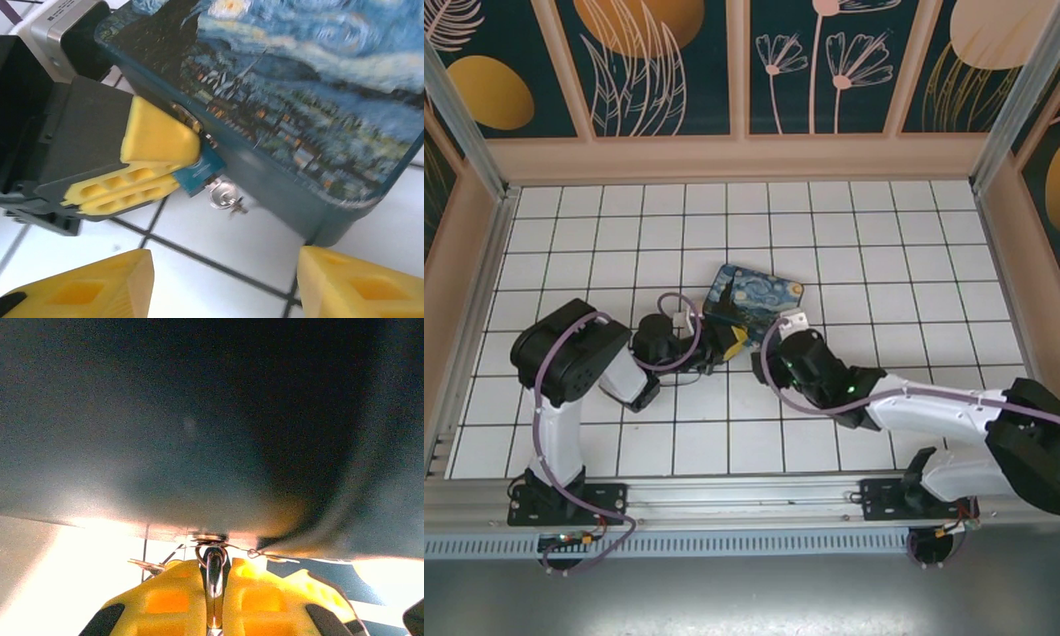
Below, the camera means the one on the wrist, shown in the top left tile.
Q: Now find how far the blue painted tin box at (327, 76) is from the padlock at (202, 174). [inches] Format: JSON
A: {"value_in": 2.8}
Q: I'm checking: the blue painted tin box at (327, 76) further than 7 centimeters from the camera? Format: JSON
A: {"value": true}
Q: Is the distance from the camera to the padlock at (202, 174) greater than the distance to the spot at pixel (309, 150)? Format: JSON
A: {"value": true}
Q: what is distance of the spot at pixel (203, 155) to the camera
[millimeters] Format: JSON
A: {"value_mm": 143}
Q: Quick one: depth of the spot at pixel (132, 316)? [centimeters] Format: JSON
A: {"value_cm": 7.5}
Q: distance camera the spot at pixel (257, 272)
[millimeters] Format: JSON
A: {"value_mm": 171}
